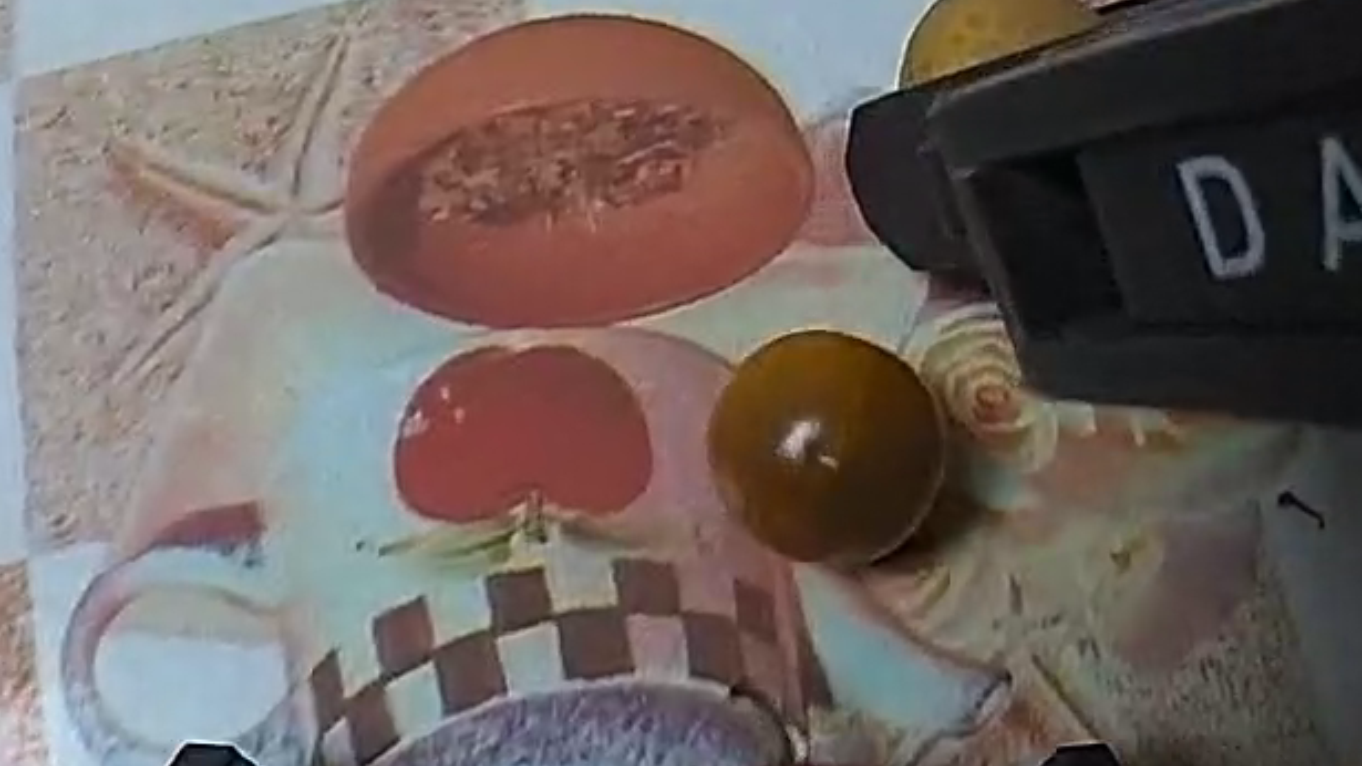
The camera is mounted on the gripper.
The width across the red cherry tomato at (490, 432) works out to 1.7 centimetres.
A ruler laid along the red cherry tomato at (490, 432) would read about 2.6 centimetres.
